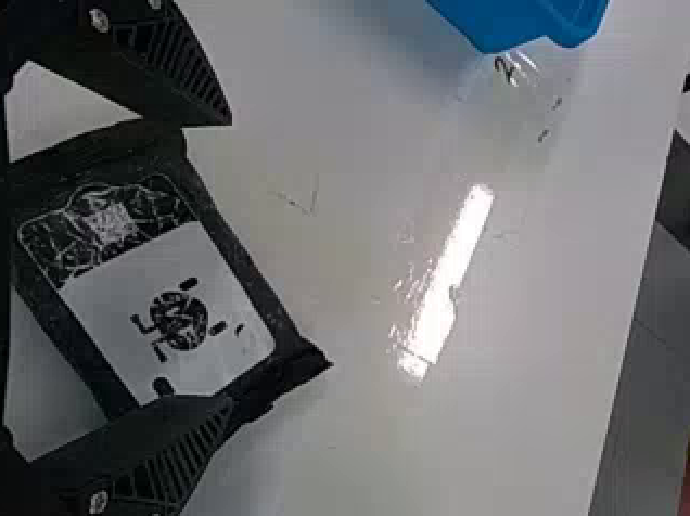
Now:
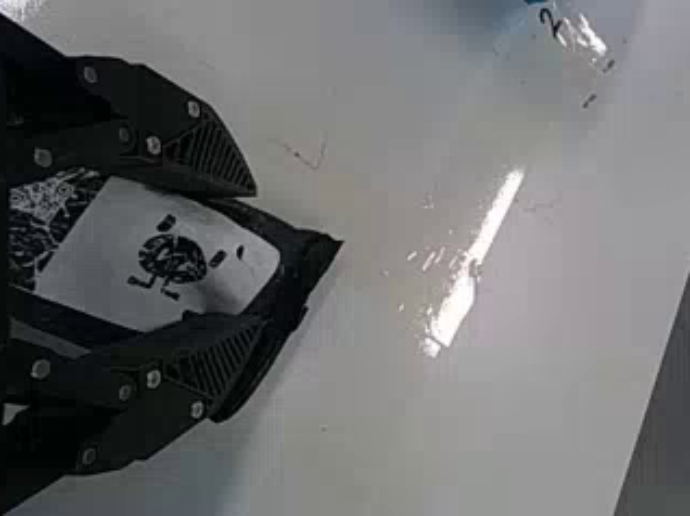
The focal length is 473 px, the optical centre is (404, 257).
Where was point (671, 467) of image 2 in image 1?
[644, 462]
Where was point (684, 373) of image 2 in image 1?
[649, 372]
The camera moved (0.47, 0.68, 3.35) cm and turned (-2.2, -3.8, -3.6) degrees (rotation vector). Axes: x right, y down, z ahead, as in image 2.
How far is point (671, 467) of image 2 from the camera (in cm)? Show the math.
Same point in image 1: (644, 462)
Lens distortion: small
With the camera's turn undone = (644, 462) rotated by (2.2, 3.8, 3.6) degrees = (667, 463)
Shift in x = 667 - 671 = -4 px, too small to triangulate
Depth ≈ 134.8 cm
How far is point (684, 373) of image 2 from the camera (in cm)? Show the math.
Same point in image 1: (649, 372)
Lens distortion: small
With the camera's turn undone = (649, 372) rotated by (2.2, 3.8, 3.6) degrees = (680, 373)
Shift in x = 680 - 684 = -4 px, too small to triangulate
Depth ≈ 140.7 cm
